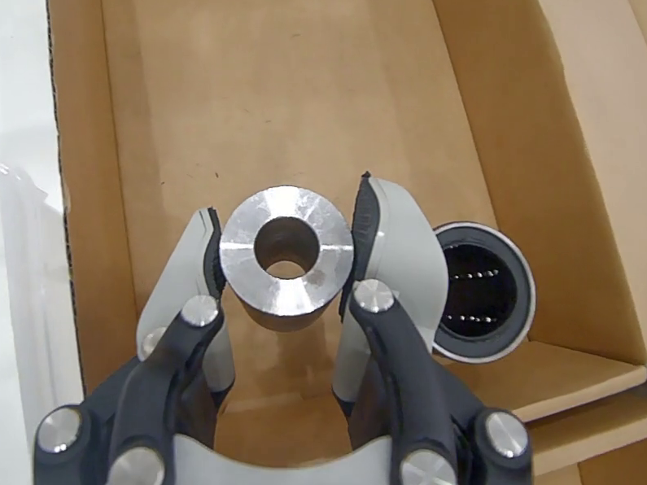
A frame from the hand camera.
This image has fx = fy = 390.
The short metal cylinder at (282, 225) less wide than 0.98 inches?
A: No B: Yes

A

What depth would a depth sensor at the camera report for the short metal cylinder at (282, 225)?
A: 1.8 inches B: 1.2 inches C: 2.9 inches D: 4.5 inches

D

